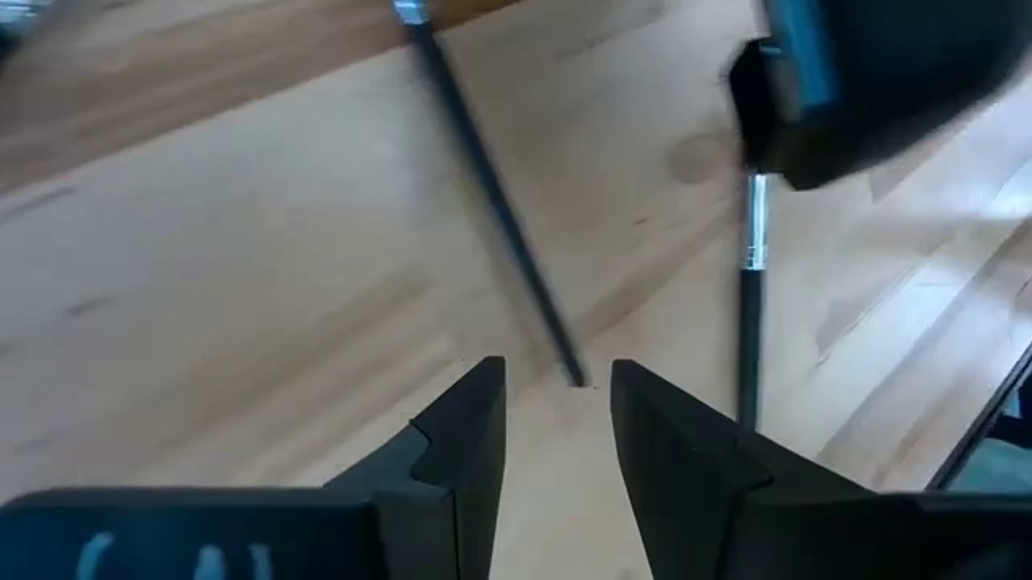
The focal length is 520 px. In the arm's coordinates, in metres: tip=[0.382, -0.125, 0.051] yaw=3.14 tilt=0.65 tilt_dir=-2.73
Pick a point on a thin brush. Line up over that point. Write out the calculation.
Thin brush: at (492, 200)
Spot straight below the gripper: (467, 351)
Offset right in the picture ≈ 0.007 m
Offset up in the picture ≈ 0.042 m
Picture right, in the arm's axes = (cos(yaw), sin(yaw)) = (cos(3.14), sin(3.14)) = (-1.000, 0.002)
Picture up, in the arm's axes = (-sin(yaw), cos(yaw)) = (-0.002, -1.000)
Move = offset right * picture right + offset up * picture up = 0.007 * (-1.000, 0.002) + 0.042 * (-0.002, -1.000) = (-0.007, -0.042) m
New position = tip + move = (0.382, -0.125) + (-0.007, -0.042) = (0.375, -0.167) m
Distance to move = sqrt((-0.007)^2 + (-0.042)^2) = 0.043 m
Lined up already (within 0.02 m)? 0.043 >= 0.02, so no
